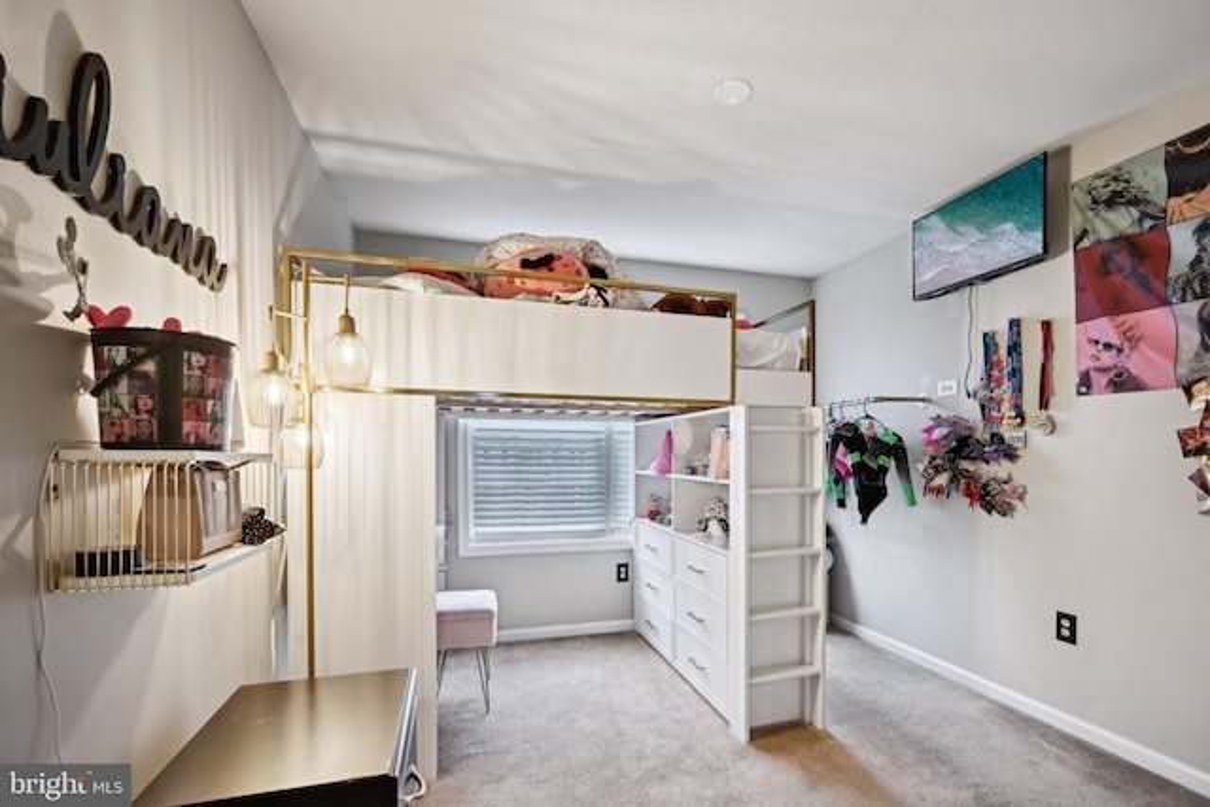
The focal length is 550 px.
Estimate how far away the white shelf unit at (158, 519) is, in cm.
88.0
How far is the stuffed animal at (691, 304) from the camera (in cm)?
244.1
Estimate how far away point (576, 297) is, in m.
2.24
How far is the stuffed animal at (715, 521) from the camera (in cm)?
301.8
